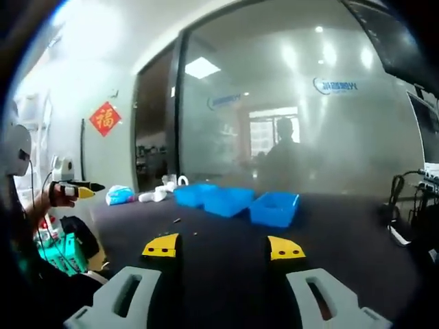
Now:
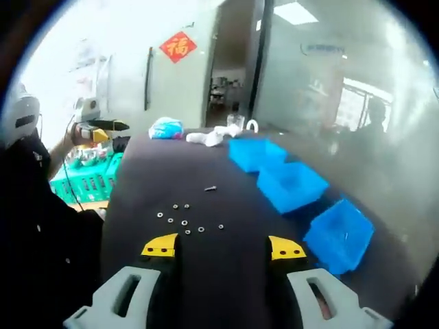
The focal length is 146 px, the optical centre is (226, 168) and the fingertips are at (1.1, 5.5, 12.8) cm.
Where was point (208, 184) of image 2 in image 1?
[174, 218]
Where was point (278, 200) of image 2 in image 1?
[224, 210]
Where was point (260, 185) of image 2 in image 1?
[207, 209]
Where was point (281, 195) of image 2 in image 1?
[225, 206]
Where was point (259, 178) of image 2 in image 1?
[205, 207]
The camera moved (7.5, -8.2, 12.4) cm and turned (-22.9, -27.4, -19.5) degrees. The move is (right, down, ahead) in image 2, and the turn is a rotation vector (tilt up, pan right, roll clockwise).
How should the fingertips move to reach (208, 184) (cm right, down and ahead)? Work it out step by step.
Match in image 1: (174, 218)
Lens distortion: too large to triangulate
Depth by eye ~ 33.1 cm
Right of the camera ~ -4.2 cm
Down from the camera ~ 3.5 cm
From the fingertips = (right, down, depth) - fingertips = (-4.2, 3.5, 33.1) - (1.1, 5.5, 12.8) = (-5.3, -2.0, 20.3) cm
If I closed now, would that point be between the fingertips? no
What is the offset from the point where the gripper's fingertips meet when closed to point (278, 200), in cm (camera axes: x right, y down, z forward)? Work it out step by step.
Match in image 1: (224, 210)
Lens distortion: small
Without the rotation = (224, 210) rotated by (22.9, 27.4, 19.5) degrees = (292, 161)
Shift in y = 161 - 200 = -39 px
Pixels from centre = 161 - 168 = -7 px
Depth = (focal length * move down - pixels from centre * move ahead) / shift = (146 * (-8.2) - (-7) * 12.4) / (-39) = (-1197.2 - (-86.8)) / (-39) = -1110.4 / (-39) = 28.5 cm
Right of the camera ~ 10.8 cm
Down from the camera ~ 6.6 cm
From the fingertips = (right, down, depth) - fingertips = (10.8, 6.6, 28.5) - (1.1, 5.5, 12.8) = (9.7, 1.1, 15.7) cm
If I closed now, would that point be between the fingertips? no
